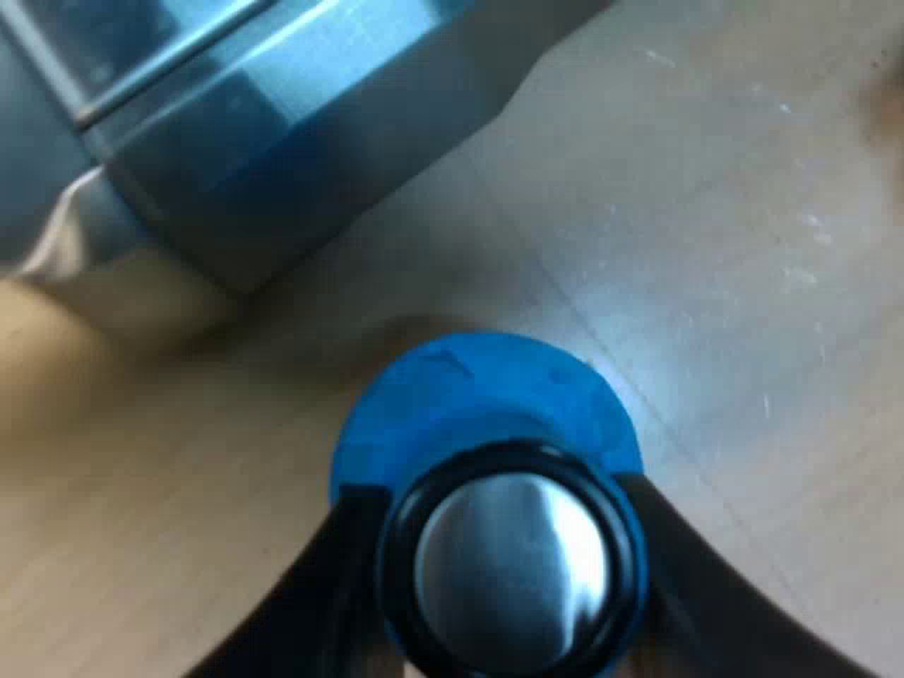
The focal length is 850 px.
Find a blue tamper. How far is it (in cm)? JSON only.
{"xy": [480, 403], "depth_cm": 12.3}
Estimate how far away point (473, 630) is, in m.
0.079
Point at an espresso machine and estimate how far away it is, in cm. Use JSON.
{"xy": [283, 141], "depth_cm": 12.0}
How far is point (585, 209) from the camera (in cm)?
17.4
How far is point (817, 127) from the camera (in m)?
0.179
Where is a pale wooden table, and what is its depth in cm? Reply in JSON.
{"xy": [735, 212], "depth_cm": 17.7}
